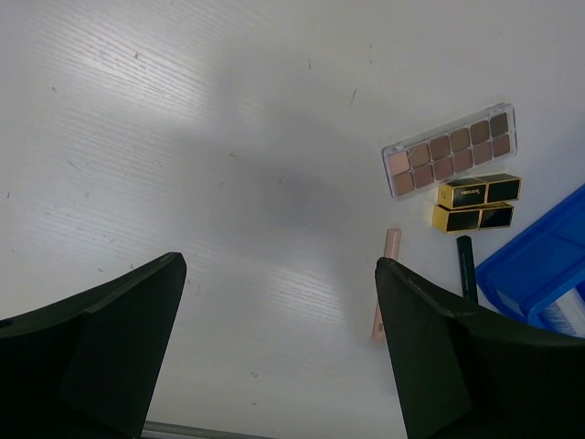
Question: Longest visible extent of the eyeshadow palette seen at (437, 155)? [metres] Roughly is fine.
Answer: Around 0.13 metres

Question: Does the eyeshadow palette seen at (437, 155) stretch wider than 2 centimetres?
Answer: Yep

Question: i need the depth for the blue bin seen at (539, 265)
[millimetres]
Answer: Around 348 millimetres

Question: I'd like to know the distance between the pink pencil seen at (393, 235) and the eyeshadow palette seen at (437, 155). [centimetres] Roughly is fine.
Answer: Around 9 centimetres

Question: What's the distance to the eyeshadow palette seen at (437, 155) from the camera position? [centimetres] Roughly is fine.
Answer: Around 33 centimetres

